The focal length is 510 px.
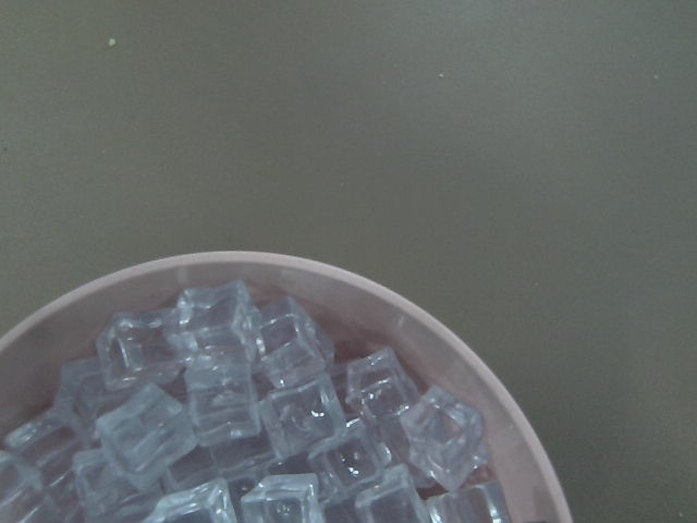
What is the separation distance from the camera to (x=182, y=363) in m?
0.172

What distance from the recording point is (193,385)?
0.565ft

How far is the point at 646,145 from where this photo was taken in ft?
0.850

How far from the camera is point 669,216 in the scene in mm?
254

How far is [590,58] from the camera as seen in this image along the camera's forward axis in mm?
266

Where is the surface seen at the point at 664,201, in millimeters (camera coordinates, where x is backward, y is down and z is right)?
(-255, -32, 159)

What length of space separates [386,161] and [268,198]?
63 millimetres

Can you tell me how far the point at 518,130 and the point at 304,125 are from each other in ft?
0.362

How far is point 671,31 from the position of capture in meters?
0.268

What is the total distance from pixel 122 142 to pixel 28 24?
3.40 inches

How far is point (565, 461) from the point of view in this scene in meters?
0.237

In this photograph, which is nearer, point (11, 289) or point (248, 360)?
point (248, 360)

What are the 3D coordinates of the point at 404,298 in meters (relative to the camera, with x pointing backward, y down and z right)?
(-0.246, 0.016, 0.027)

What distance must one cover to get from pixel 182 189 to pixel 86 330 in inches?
4.25

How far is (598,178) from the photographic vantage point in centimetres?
25.7

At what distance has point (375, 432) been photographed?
0.595 feet

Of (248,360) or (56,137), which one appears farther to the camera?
(56,137)

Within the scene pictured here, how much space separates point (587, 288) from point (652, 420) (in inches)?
2.70

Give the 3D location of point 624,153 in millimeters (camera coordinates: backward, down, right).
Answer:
(-259, -57, 141)

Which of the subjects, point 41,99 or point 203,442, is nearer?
point 203,442

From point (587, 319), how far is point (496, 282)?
0.047m
